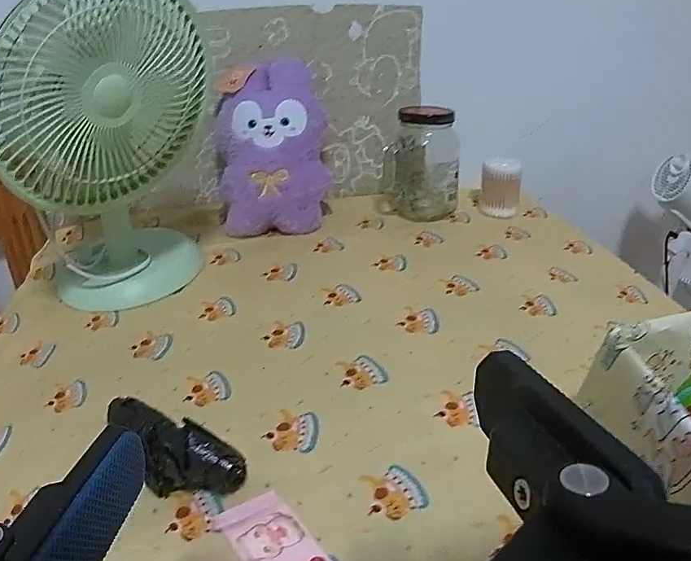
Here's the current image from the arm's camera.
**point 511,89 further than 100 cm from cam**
no

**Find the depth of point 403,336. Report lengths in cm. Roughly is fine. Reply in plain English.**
In this image, the depth of point 403,336 is roughly 42 cm.

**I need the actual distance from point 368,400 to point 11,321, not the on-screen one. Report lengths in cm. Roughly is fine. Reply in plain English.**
The segment joining point 368,400 and point 11,321 has a length of 38 cm.

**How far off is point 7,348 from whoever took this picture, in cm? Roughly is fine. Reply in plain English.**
In camera coordinates, point 7,348 has a depth of 40 cm.

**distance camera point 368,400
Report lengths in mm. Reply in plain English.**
The depth of point 368,400 is 350 mm.

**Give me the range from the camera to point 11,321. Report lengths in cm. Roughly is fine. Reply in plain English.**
Along the camera's viewing axis, point 11,321 is 44 cm out.

